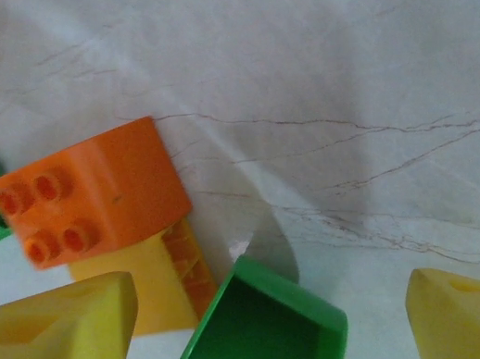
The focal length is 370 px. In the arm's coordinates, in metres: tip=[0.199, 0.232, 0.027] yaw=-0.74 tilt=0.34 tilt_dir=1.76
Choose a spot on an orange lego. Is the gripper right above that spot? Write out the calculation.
Orange lego: pixel (174, 284)
Going straight down, the gripper lands at: (272, 283)
Error right in the picture ≈ -0.029 m
Error up in the picture ≈ -0.006 m
Picture right, in the arm's axes = (cos(yaw), sin(yaw)) = (cos(-0.74), sin(-0.74)) = (0.738, -0.674)
Picture up, in the arm's axes = (-sin(yaw), cos(yaw)) = (0.674, 0.738)
Move = error right * picture right + error up * picture up = -0.029 * (0.738, -0.674) + (-0.006) * (0.674, 0.738) = (-0.025, 0.015) m
Goal = tip + move = (0.199, 0.232) + (-0.025, 0.015) = (0.174, 0.247) m
Distance to move = sqrt((-0.025)^2 + 0.015^2) = 0.029 m
Lined up (within 0.02 m)? 0.029 >= 0.02, so no
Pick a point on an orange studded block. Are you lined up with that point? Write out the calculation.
Orange studded block: pixel (103, 194)
Going straight down, the gripper lands at: (272, 283)
Error right in the picture ≈ -0.046 m
Error up in the picture ≈ 0.022 m
Picture right, in the arm's axes = (cos(yaw), sin(yaw)) = (cos(-0.74), sin(-0.74)) = (0.738, -0.674)
Picture up, in the arm's axes = (-sin(yaw), cos(yaw)) = (0.674, 0.738)
Move = error right * picture right + error up * picture up = -0.046 * (0.738, -0.674) + 0.022 * (0.674, 0.738) = (-0.019, 0.047) m
Goal = tip + move = (0.199, 0.232) + (-0.019, 0.047) = (0.180, 0.279) m
Distance to move = sqrt((-0.019)^2 + 0.047^2) = 0.051 m
Lined up (within 0.02 m)? 0.051 >= 0.02, so no
